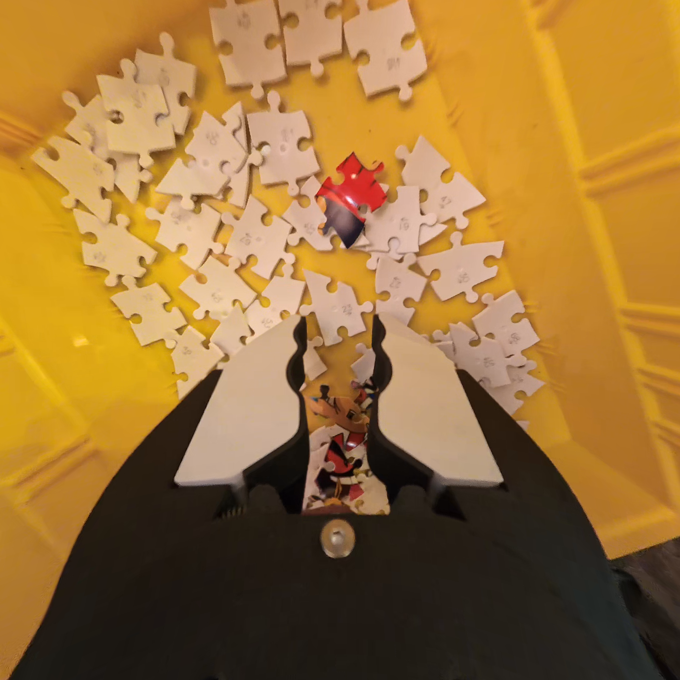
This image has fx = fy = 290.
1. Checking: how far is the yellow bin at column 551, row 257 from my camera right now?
11.2 cm
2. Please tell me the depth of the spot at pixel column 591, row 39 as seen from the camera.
6.9 cm
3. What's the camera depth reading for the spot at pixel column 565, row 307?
11.8 cm
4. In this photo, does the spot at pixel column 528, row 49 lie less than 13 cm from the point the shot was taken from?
Yes
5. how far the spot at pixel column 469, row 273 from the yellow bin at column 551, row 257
3.4 cm
